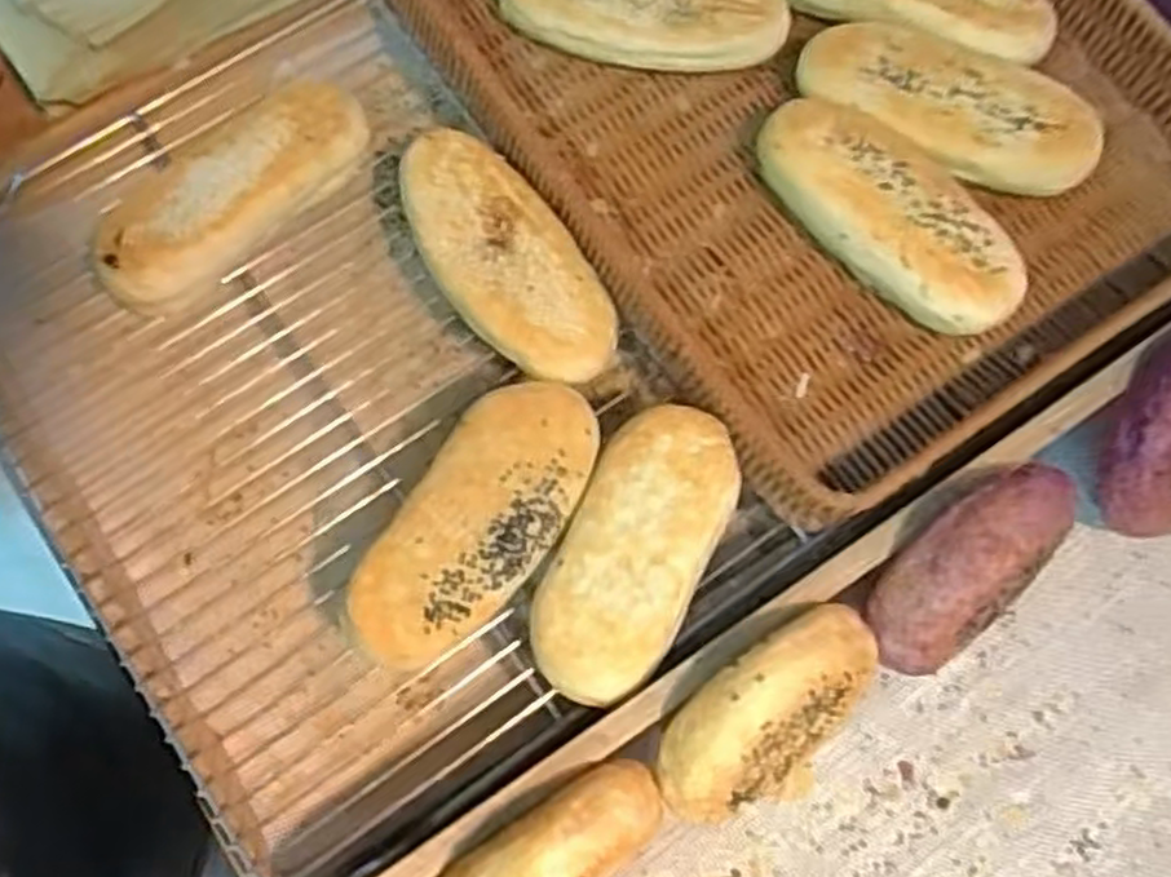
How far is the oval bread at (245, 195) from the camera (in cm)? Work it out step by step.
Edges: (108, 292), (352, 96)
True size ~ 15.9 cm
Size in the image = sqrt((352 - 108)**2 + (292 - 96)**2) = 313 px
Focal length ~ 980 px
Distance from the camera = focal length * true size / size in the image = 980 * 15.9 / 313 = 49.8 cm
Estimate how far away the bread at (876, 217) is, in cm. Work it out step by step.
Edges: (771, 112), (1010, 317)
True size ~ 15.6 cm
Size in the image = sqrt((1010 - 771)**2 + (317 - 112)**2) = 315 px
Distance from the camera = focal length * true size / size in the image = 980 * 15.6 / 315 = 48.5 cm
